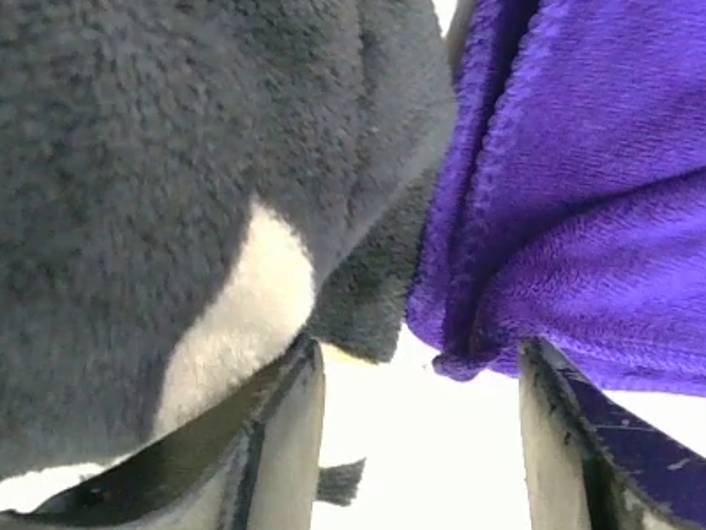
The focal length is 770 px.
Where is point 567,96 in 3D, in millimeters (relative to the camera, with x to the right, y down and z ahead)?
(46, -36, 161)

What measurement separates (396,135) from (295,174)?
0.028 metres

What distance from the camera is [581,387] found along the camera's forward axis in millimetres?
113

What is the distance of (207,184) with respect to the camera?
83mm

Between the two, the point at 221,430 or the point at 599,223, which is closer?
the point at 221,430

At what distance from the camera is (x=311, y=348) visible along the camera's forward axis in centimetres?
13.7

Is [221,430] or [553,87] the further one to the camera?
[553,87]

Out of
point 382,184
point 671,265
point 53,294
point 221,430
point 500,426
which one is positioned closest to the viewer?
point 53,294

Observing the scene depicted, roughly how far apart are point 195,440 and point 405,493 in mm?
130

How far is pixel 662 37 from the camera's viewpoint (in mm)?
158

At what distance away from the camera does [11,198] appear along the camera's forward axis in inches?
2.46

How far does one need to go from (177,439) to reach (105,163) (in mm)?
40

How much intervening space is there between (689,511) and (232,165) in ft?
0.190

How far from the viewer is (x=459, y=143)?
159 mm

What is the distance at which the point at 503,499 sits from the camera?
0.222 meters

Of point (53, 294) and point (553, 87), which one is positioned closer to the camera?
point (53, 294)

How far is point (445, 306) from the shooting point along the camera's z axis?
0.173 meters

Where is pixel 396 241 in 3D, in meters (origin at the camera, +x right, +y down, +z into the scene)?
(0.010, -0.005, 0.162)

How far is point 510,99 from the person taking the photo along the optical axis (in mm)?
157

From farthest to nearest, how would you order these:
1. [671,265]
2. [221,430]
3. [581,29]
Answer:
[671,265] > [581,29] > [221,430]

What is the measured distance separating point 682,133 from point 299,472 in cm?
11.4

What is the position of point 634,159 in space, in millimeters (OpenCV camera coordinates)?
(64, -24, 167)

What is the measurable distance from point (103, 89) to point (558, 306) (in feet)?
0.421
